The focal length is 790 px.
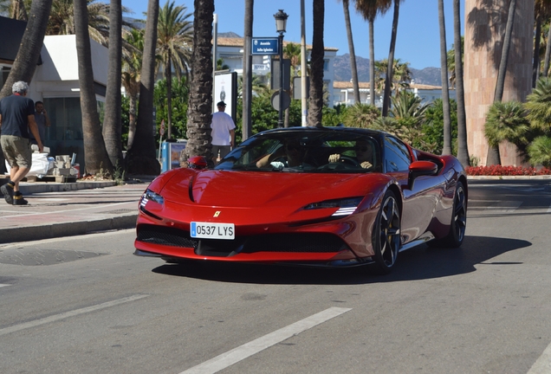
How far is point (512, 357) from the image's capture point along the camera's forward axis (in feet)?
13.5

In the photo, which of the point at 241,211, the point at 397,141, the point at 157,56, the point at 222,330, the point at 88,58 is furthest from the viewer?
the point at 157,56

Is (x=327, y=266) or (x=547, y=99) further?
(x=547, y=99)

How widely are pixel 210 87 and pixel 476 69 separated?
25.0 m

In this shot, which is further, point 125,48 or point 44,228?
point 125,48

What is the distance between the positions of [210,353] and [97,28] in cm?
4302

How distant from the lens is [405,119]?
42.6m

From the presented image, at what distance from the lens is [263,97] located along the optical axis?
68.6m

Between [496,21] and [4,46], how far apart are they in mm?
24474

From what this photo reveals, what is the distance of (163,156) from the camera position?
21.8 metres

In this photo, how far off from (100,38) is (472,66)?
1952 centimetres

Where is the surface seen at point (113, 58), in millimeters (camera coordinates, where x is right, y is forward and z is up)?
(-4181, 20344, 3311)

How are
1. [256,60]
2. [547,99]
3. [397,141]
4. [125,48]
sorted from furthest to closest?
[125,48] > [547,99] > [256,60] > [397,141]

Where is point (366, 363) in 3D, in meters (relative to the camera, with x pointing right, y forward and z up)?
(0.46, 3.94, -0.88)

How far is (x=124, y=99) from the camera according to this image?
6203 cm

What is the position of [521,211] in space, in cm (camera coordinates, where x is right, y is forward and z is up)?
(427, 1375, -43)

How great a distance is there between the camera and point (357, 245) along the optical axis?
6.10 meters

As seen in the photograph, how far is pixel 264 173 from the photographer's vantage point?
693 cm

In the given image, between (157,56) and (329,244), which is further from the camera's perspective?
(157,56)

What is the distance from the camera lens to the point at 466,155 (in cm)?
3434

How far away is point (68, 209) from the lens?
39.1 ft

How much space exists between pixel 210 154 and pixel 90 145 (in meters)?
4.30

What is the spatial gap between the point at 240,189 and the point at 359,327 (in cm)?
201
